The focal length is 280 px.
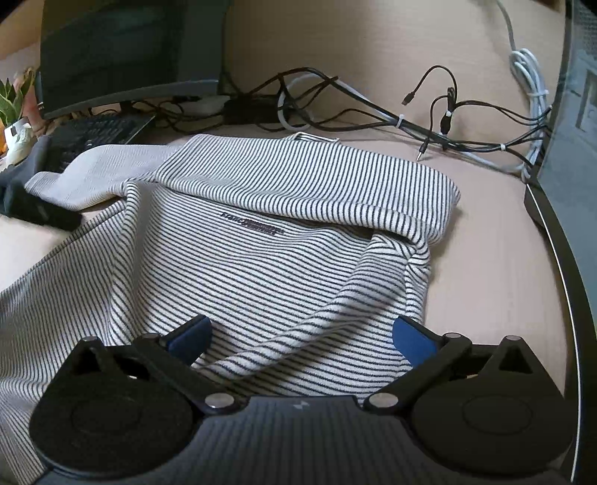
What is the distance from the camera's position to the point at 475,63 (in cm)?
25.9

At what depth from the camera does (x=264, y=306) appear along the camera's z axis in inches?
6.40

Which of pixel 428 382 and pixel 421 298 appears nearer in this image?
pixel 428 382

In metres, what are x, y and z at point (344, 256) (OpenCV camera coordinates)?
(0.028, 0.001, 0.184)

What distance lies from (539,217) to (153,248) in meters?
0.378

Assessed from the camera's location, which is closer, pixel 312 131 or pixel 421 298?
pixel 421 298

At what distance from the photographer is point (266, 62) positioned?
0.399 meters

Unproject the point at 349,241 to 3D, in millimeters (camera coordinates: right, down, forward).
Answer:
(32, -9, 193)

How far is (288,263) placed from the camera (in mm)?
183

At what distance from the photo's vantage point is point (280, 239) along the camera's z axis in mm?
201

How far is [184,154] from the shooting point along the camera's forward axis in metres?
0.267

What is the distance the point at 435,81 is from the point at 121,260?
0.419 metres

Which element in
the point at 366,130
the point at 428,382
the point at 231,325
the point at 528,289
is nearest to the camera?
the point at 428,382

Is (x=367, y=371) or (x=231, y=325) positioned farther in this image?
(x=231, y=325)

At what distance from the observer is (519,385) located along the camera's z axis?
50 mm

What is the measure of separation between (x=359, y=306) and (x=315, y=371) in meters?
0.042

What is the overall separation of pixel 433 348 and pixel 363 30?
416mm

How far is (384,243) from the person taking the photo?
18.1 centimetres

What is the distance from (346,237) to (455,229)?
11.4cm

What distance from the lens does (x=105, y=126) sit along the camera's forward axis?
33.8 centimetres

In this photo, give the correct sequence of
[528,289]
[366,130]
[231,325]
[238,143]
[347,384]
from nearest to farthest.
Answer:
[347,384]
[231,325]
[528,289]
[238,143]
[366,130]

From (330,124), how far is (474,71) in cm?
24.2

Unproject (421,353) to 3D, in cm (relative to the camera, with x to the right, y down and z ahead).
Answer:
(4.9, 4.0, 10.2)
